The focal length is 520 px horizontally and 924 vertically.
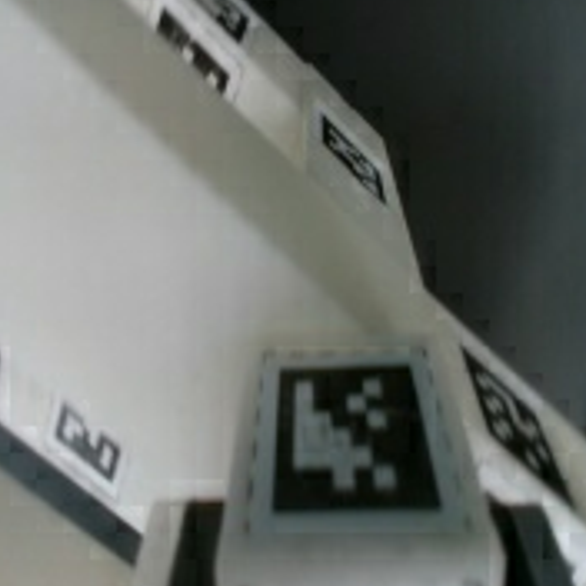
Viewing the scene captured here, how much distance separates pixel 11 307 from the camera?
0.320 feet

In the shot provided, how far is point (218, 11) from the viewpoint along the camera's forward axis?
139 millimetres

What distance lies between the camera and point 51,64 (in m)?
0.088

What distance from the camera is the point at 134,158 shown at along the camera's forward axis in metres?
0.091

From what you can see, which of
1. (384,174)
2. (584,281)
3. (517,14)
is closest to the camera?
(384,174)

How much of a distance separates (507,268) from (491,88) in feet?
0.125

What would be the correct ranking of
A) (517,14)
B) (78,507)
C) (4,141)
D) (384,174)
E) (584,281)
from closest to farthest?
(4,141) → (384,174) → (517,14) → (584,281) → (78,507)

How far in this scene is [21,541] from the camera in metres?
0.214

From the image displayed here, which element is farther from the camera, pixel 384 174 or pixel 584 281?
pixel 584 281

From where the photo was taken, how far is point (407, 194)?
0.600ft

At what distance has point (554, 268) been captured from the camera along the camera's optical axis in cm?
18.7

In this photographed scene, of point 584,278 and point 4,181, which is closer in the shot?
point 4,181

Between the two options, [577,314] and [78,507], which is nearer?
[577,314]

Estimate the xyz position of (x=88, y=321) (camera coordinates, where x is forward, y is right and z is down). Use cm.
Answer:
(9.8, -3.7, 0.3)

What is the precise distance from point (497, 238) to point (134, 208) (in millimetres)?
137

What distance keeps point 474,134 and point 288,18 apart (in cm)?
6.7

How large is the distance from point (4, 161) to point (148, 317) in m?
0.028

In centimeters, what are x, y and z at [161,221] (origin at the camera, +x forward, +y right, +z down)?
(9.3, -2.3, -0.7)

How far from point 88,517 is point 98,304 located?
13.7 cm

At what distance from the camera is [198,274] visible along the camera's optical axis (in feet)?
0.312

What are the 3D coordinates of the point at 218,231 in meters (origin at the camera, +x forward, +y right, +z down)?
(0.093, -0.013, -0.006)

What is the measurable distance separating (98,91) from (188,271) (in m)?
0.023

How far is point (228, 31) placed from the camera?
139 mm
